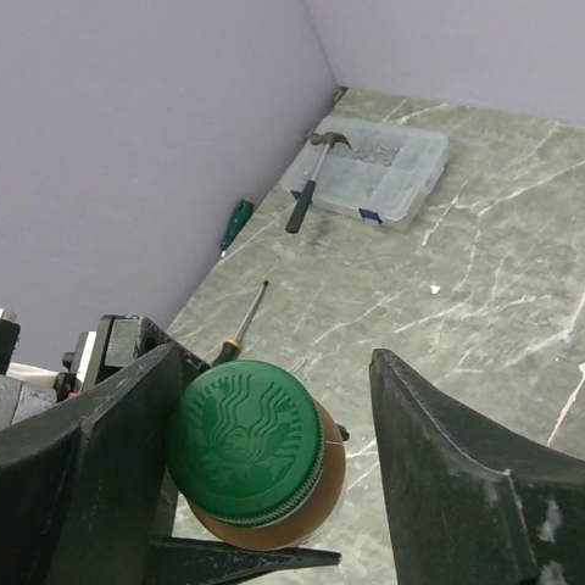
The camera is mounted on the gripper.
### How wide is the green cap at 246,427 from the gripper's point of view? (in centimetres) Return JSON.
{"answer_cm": 3.8}

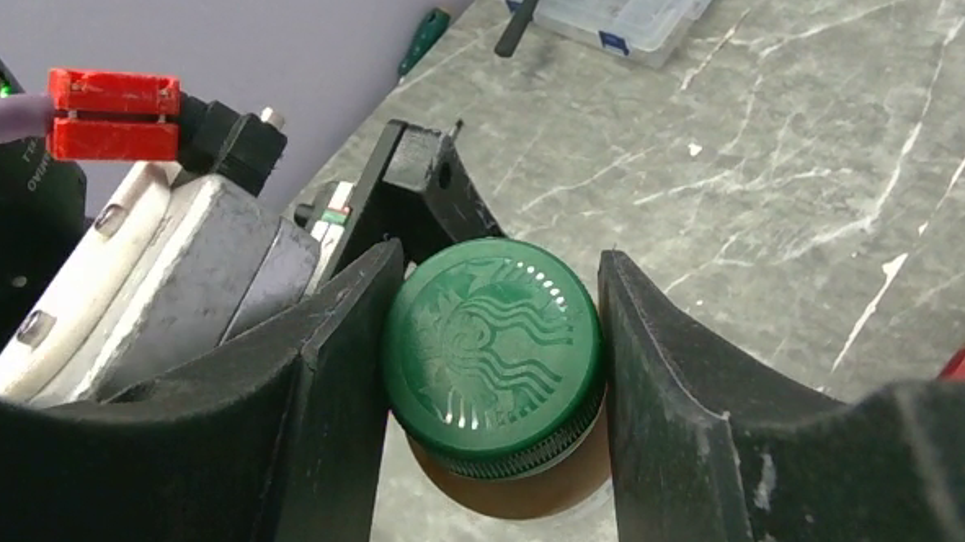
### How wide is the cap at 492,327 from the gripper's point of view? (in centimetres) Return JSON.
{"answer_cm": 3.7}

